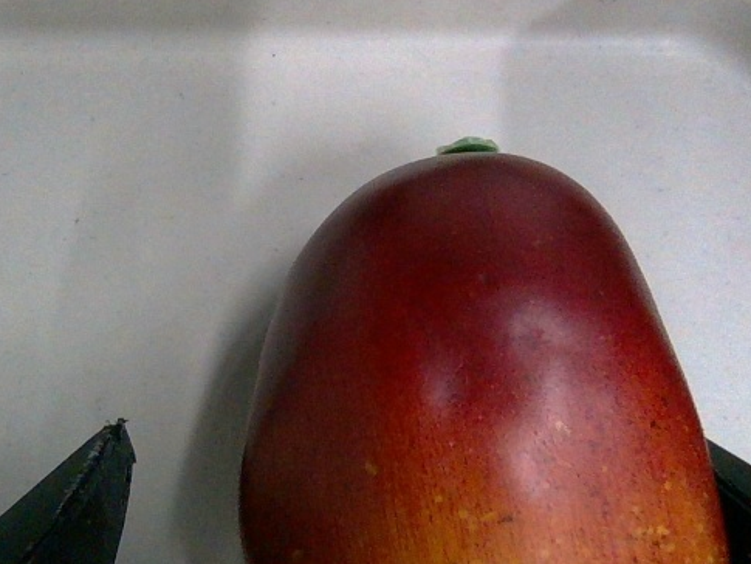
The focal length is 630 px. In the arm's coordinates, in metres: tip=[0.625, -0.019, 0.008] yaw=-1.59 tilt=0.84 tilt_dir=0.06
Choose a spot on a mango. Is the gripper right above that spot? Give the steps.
Mango: pixel (490, 426)
Where the gripper would land: (378, 439)
Offset right in the image ≈ 0.013 m
Offset up in the image ≈ -0.003 m
Image right, in the arm's axes = (cos(yaw), sin(yaw)) = (cos(-1.59), sin(-1.59)) = (-0.019, -1.000)
Image up, in the arm's axes = (-sin(yaw), cos(yaw)) = (1.000, -0.019)
Move = offset right × image right + offset up × image up = 0.013 × (-0.019, -1.000) + (-0.003) × (1.000, -0.019) = (-0.003, -0.013) m
New position = tip + move = (0.625, -0.019) + (-0.003, -0.013) = (0.622, -0.032) m
Distance to move = √((-0.003)² + (-0.013)²) = 0.013 m
Lined up (within 0.02 m)? 0.013 < 0.02, so yes
